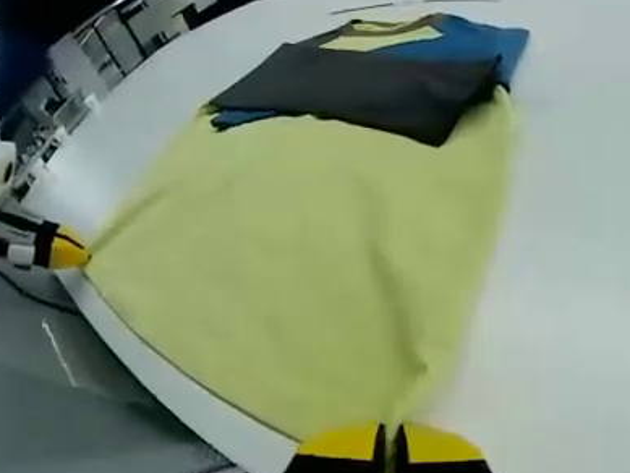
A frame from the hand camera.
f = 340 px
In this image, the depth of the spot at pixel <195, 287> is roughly 20 cm.
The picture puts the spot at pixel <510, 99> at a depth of 20 cm.
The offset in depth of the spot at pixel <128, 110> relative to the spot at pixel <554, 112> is 56 cm.
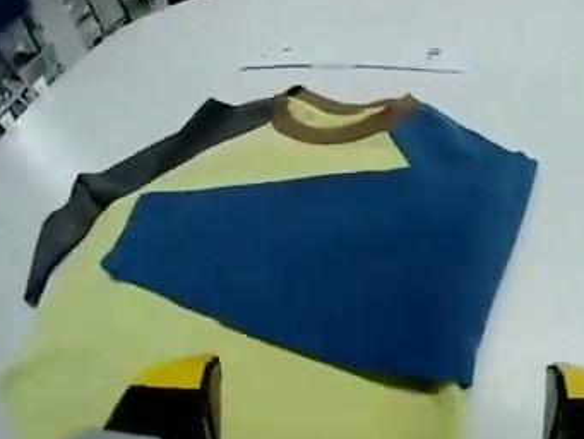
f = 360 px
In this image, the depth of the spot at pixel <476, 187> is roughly 20 cm.
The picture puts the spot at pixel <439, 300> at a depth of 16 cm.
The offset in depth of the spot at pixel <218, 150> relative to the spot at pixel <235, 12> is -40 cm.
